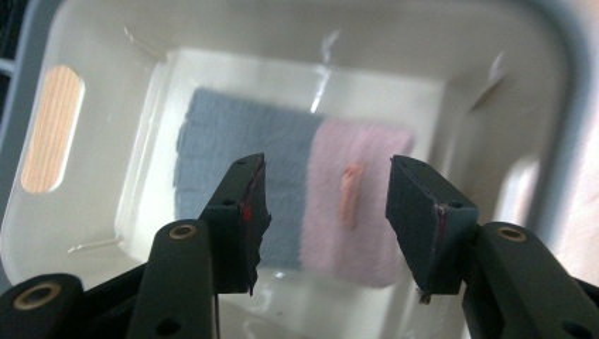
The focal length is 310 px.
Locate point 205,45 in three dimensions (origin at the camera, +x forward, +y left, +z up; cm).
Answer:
(22.4, 6.8, 9.1)

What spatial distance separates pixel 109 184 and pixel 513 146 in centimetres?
26.4

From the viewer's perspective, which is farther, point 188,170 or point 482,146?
point 188,170

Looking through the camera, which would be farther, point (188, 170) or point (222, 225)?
point (188, 170)

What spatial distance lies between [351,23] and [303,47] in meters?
0.045

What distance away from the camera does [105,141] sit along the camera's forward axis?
0.746 feet

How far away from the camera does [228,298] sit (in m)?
0.210

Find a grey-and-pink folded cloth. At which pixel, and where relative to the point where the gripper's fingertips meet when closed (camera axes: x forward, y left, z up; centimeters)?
(297, 202), offset (6.9, 1.1, -1.3)

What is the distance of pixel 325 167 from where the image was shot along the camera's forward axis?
166 millimetres

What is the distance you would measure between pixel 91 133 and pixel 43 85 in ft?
0.139

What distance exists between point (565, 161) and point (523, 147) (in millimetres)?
31

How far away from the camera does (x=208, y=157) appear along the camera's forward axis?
0.202 metres

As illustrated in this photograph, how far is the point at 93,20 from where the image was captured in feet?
0.639

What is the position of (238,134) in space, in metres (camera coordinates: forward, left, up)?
(0.198, 0.039, 0.022)

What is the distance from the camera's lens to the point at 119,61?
22.1cm

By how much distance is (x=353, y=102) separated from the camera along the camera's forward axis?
19.3 centimetres

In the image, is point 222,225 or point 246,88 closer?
point 222,225

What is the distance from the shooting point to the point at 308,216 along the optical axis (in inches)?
6.92
